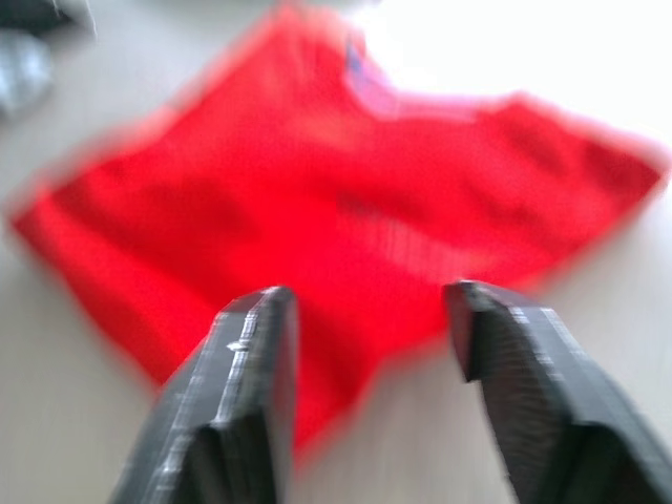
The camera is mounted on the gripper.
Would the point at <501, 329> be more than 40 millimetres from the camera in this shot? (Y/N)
Y

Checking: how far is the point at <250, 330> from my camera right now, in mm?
About 69 millimetres

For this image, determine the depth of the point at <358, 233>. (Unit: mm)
About 162 millimetres

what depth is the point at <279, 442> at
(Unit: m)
About 0.064 metres

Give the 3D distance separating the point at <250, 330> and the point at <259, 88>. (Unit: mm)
About 204 millimetres

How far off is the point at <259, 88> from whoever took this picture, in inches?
About 9.4 inches

